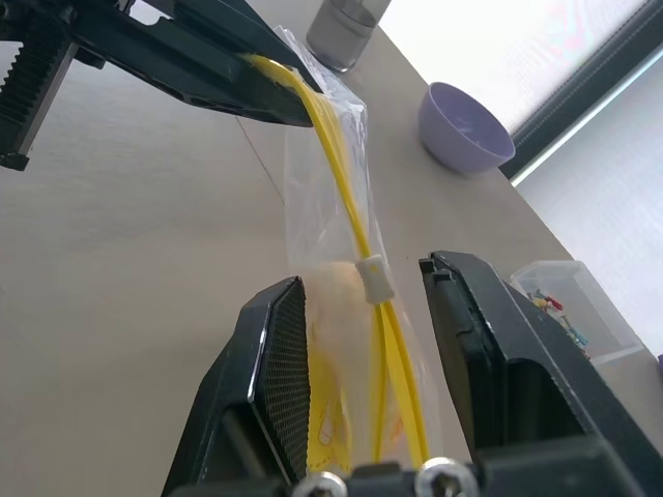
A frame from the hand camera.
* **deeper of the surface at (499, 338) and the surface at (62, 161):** the surface at (62, 161)
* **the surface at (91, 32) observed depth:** 4.4 inches
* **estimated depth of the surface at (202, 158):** 11.7 inches
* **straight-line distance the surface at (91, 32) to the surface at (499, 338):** 5.1 inches
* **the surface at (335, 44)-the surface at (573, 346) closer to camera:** the surface at (573, 346)
